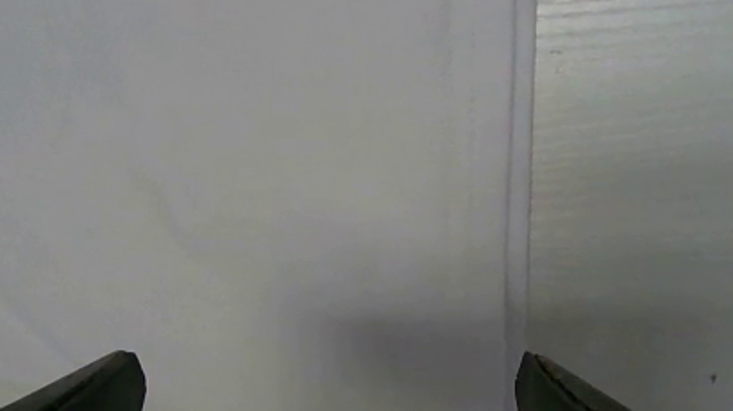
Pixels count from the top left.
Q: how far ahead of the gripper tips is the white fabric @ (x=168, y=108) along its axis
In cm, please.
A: 11.5
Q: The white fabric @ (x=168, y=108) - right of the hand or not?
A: no
